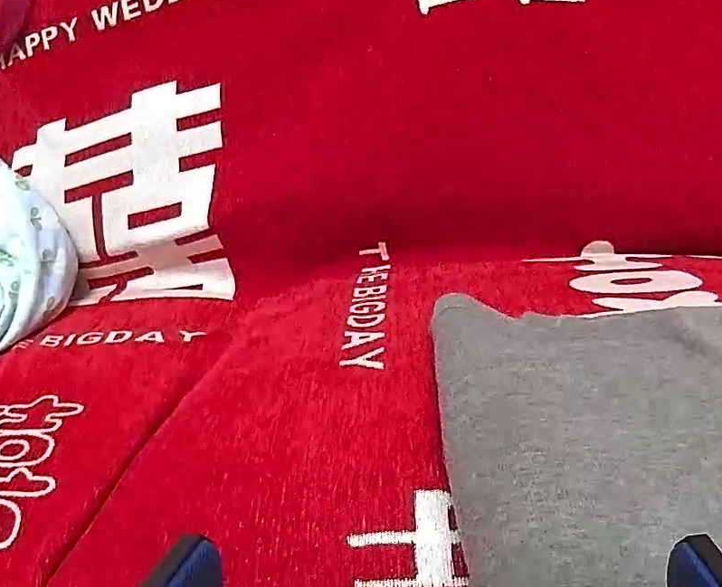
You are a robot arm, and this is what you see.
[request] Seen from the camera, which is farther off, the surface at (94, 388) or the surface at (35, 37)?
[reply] surface at (35, 37)
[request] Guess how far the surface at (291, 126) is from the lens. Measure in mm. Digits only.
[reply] 618
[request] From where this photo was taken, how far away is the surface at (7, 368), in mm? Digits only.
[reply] 501
